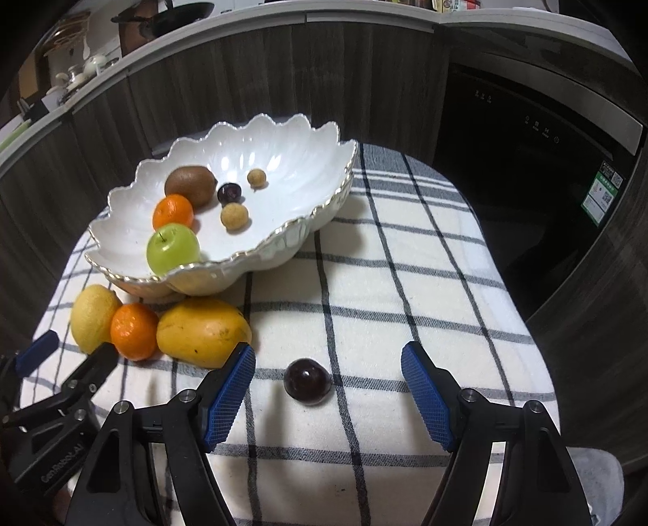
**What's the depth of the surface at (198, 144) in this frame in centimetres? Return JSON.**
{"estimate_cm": 28.0}

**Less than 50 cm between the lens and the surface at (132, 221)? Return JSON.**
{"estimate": true}

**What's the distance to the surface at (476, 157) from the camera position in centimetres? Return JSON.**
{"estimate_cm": 48.4}

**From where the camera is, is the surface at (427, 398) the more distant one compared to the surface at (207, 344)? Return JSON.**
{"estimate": false}

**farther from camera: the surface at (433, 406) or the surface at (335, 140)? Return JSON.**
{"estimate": "surface at (335, 140)"}

